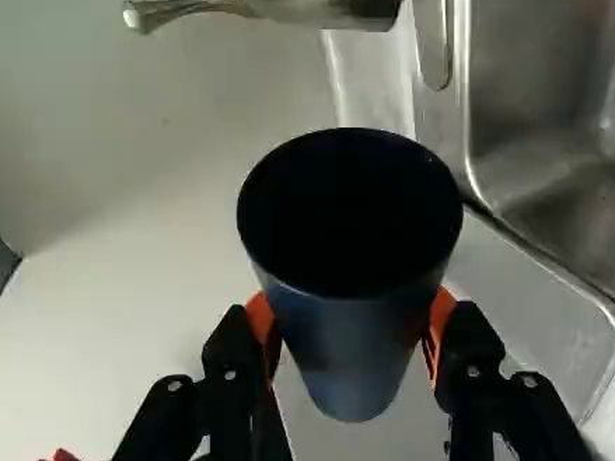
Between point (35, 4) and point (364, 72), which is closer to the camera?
point (35, 4)

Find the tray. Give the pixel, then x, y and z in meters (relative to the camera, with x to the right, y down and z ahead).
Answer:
[519, 287], at (0.244, 0.067, 0.360)

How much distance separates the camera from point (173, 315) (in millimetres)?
550

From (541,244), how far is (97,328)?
0.59 m

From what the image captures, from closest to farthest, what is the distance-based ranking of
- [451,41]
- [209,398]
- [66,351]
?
1. [209,398]
2. [451,41]
3. [66,351]

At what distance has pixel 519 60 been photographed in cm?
32.4

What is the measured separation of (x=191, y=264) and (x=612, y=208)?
0.53 metres

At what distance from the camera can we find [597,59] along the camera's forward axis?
0.34m

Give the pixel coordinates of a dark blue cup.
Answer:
[350,363]

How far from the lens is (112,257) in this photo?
1.561 ft

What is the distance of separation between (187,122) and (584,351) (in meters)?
0.50

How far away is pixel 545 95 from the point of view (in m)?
0.35

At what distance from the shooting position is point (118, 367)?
0.57m

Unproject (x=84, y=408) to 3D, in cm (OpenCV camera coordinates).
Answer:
(-35.8, 28.9, 58.8)

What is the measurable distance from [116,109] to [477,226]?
0.43 meters

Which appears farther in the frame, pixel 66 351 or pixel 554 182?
pixel 66 351

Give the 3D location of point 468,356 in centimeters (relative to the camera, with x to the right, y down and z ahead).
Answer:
(6.0, 4.7, 11.8)

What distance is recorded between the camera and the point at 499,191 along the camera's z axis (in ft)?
1.20

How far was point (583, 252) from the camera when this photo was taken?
28.6 cm
